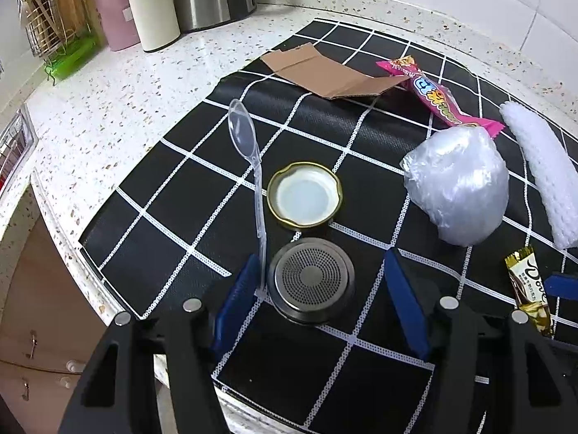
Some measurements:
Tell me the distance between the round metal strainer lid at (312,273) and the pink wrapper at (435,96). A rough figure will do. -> approx. 16 cm
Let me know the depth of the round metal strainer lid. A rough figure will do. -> approx. 11 cm
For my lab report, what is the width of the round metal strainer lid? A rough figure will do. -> approx. 4 cm
